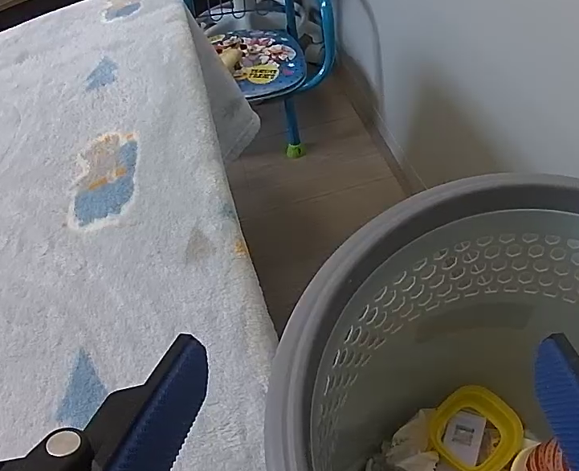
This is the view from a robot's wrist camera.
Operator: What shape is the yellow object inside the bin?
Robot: It is a rounded ring with an open middle.
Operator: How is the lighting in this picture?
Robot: Soft and fairly dim indoor light
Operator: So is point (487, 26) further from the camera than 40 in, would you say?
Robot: no
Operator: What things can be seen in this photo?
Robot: There is a grey bin with some items inside, a pale patterned cloth, a small blue chair, a floor, a wall and parts of a gripper.
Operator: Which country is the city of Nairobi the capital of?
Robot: Nairobi is the capital of Kenya.
